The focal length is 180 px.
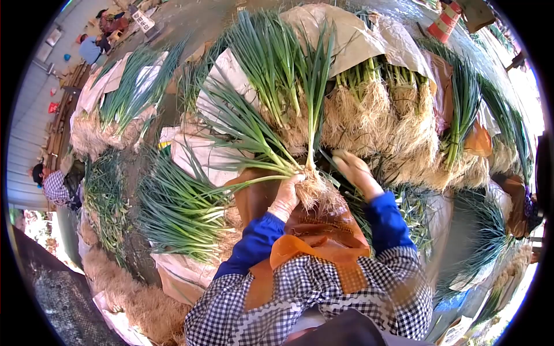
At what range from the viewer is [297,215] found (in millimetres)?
535

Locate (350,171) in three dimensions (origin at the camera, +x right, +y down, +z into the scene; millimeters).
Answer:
(194, -10, 455)

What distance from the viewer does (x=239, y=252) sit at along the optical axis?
419mm

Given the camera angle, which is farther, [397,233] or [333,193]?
[333,193]

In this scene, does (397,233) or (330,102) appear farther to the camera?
(330,102)

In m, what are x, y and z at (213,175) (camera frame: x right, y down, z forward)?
(-0.375, -0.002, 0.961)

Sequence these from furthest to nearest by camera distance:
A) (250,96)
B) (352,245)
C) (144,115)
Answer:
(144,115), (250,96), (352,245)

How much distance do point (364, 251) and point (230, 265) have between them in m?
0.318

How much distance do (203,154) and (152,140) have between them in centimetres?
58.4

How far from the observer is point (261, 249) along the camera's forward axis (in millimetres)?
409

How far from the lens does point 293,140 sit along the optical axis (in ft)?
1.927

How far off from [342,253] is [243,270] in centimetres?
22.4

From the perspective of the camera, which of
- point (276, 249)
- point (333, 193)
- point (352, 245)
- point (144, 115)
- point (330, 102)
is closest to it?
point (276, 249)

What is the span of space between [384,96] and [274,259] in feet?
1.642

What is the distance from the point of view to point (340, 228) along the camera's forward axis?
0.510 m

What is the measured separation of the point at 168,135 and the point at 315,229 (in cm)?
113.7

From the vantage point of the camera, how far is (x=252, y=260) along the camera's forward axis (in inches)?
15.35

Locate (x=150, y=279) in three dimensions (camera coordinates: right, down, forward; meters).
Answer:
(-1.096, 0.886, 1.000)

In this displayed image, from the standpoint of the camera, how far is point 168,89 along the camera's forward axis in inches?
42.80

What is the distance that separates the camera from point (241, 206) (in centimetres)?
59.0

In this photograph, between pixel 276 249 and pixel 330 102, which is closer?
pixel 276 249

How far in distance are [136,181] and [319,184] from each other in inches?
54.23

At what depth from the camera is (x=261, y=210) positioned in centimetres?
54.0
